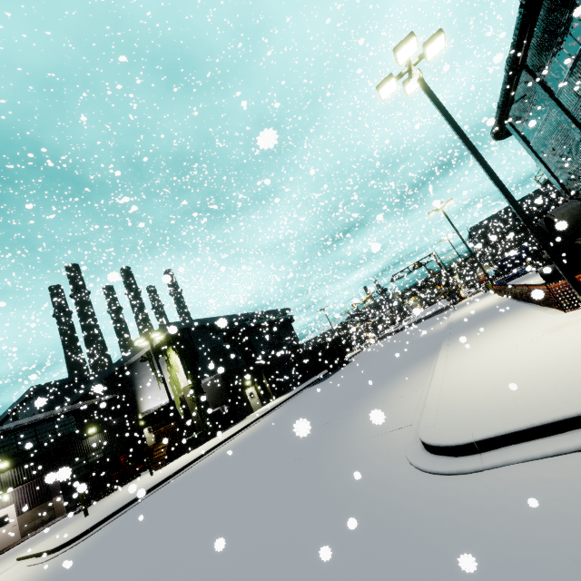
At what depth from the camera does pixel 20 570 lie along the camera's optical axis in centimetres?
1239

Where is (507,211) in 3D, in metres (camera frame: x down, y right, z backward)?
(-20.41, 56.27, -75.50)

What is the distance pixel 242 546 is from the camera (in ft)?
18.0

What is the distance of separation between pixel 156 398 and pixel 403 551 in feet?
96.6

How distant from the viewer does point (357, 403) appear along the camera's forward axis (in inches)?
497

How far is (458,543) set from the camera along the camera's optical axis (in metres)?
3.27

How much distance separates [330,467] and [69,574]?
29.5ft

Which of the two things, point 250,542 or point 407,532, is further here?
point 250,542

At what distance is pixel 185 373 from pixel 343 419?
60.8ft

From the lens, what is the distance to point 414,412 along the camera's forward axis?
809cm

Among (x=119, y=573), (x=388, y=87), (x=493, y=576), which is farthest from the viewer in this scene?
(x=388, y=87)

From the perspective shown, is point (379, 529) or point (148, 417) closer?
point (379, 529)

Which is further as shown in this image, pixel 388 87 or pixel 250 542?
pixel 388 87

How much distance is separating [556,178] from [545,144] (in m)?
3.52

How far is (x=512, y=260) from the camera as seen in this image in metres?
41.5

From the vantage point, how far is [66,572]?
9.15m

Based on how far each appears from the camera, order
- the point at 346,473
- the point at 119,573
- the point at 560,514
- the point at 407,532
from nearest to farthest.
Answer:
the point at 560,514 < the point at 407,532 < the point at 346,473 < the point at 119,573

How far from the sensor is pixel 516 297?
17125 millimetres

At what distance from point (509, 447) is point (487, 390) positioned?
7.26ft

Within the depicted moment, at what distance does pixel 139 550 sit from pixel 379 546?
7703 mm

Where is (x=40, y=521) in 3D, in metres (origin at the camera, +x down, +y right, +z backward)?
(17.94, -19.42, -22.56)

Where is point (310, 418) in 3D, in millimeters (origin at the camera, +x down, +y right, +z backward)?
(6318, 960, -14289)

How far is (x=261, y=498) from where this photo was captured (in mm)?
7328
